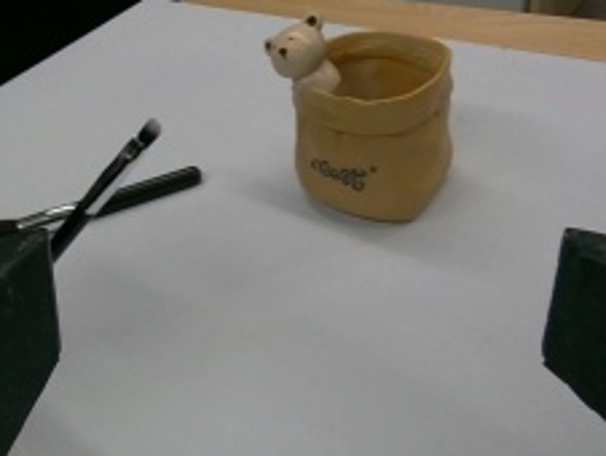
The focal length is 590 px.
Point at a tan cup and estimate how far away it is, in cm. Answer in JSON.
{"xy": [374, 132], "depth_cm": 27.0}
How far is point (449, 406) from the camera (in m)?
0.23
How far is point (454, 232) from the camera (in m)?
0.29
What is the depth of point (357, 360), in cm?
25.2
